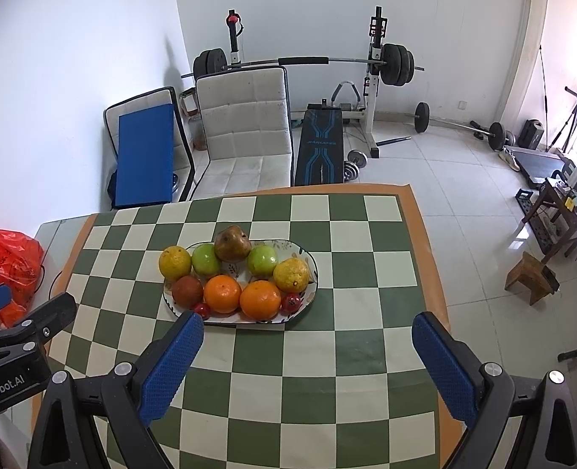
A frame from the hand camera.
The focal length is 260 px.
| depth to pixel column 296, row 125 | 213.5 cm |
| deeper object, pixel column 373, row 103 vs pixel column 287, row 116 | pixel column 373, row 103 |
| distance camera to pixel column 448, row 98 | 188.5 cm |
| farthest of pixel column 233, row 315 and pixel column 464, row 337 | pixel column 464, row 337 |
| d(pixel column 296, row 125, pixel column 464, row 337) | 200.9 cm |
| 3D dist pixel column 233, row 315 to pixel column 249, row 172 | 82.3 cm |
